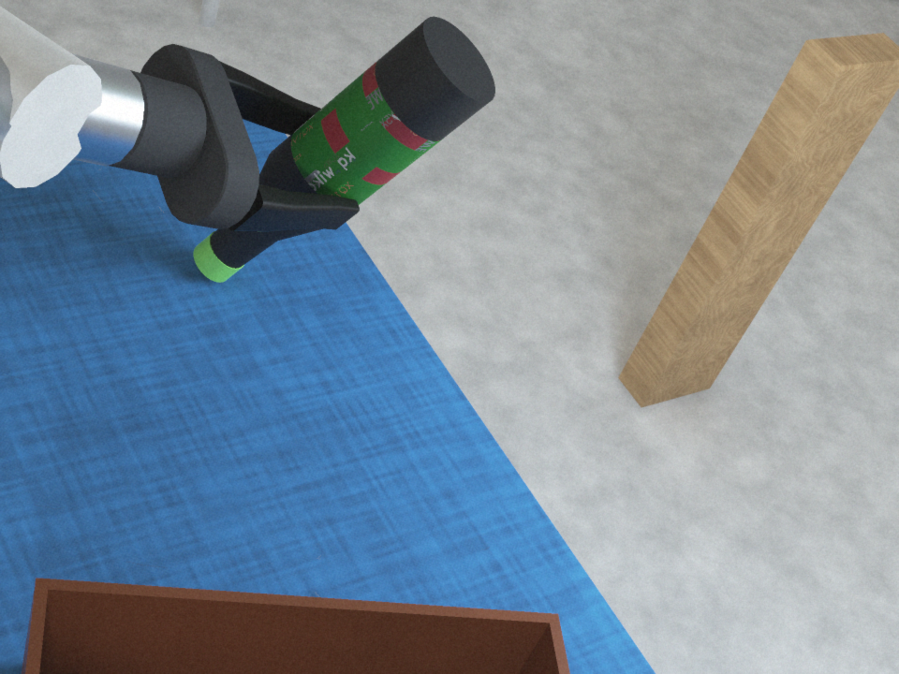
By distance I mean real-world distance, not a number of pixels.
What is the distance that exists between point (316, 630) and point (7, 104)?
29.1 cm

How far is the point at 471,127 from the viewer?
2395 mm

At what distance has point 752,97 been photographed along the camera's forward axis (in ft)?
9.068

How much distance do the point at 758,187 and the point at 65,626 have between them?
127.5 centimetres

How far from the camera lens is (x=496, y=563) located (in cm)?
81.6

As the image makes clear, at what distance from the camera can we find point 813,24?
3080 millimetres

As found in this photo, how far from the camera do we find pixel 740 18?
9.829ft

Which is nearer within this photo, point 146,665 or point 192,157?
point 146,665

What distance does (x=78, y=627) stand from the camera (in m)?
0.655

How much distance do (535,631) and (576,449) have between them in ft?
3.992

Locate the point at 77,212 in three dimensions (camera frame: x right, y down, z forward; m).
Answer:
(-0.250, -0.084, 0.921)

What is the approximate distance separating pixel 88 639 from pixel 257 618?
0.268 ft

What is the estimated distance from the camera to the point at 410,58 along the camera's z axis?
2.554 feet

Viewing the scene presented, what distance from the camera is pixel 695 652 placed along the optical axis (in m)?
1.725

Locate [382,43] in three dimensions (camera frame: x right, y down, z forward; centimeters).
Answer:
(-12.2, -53.6, 250.0)

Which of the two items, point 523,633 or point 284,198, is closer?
point 523,633

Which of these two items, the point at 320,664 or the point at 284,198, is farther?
the point at 284,198

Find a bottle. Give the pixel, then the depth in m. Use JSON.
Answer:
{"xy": [367, 133], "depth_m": 0.801}
